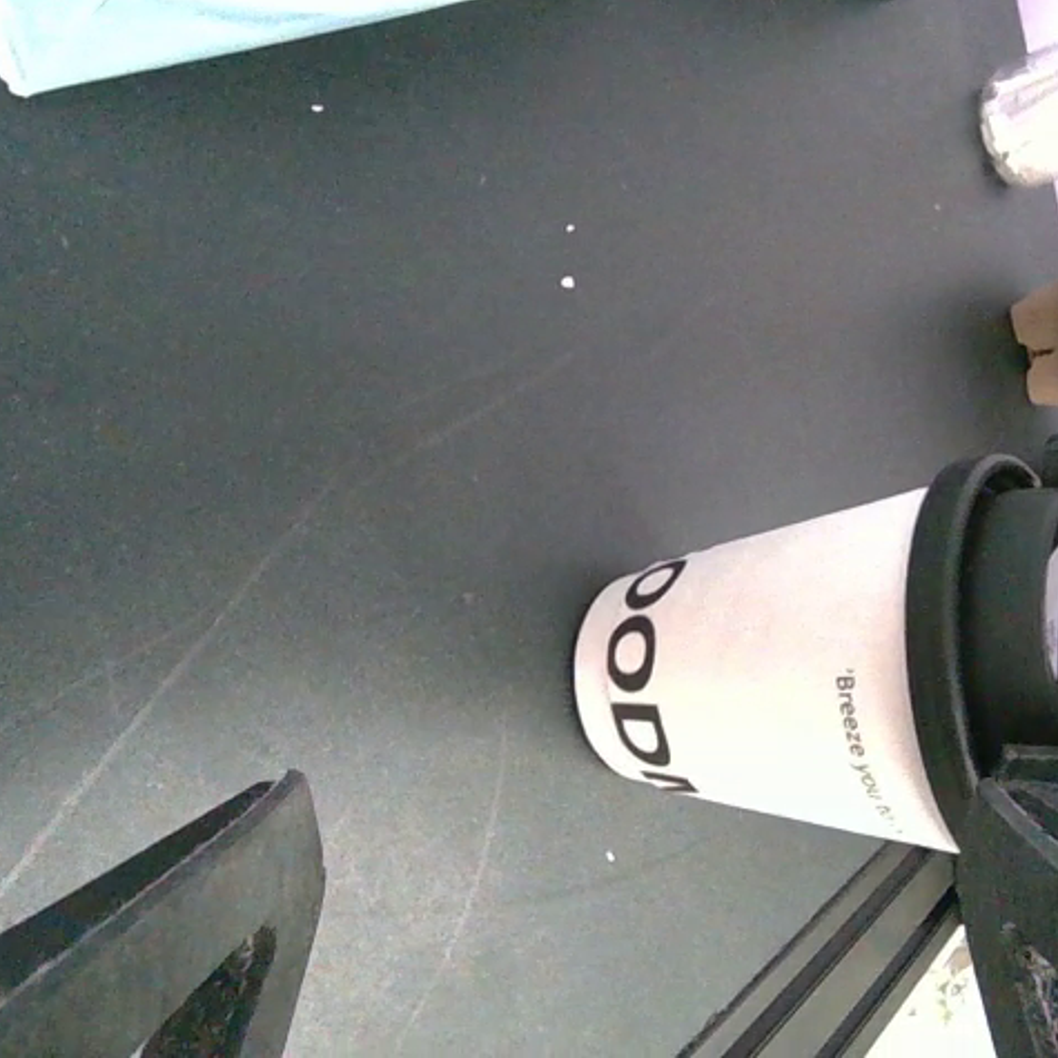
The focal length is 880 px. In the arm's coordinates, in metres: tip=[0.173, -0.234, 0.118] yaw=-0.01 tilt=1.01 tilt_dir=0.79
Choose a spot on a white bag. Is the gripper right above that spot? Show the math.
White bag: pixel (47, 38)
Going straight down, the gripper lands at: (224, 777)
Error right in the image ≈ -0.049 m
Error up in the image ≈ 0.129 m
Image right, in the arm's axes = (cos(yaw), sin(yaw)) = (cos(-0.01), sin(-0.01)) = (1.000, -0.010)
Image up, in the arm's axes = (-sin(yaw), cos(yaw)) = (0.010, 1.000)
Move = error right × image right + error up × image up = -0.049 × (1.000, -0.010) + 0.129 × (0.010, 1.000) = (-0.048, 0.129) m
New position = tip + move = (0.173, -0.234) + (-0.048, 0.129) = (0.125, -0.105) m
Distance to move = √((-0.048)² + 0.129²) = 0.138 m
Lined up (within 0.02 m)? 0.138 ≥ 0.02, so no
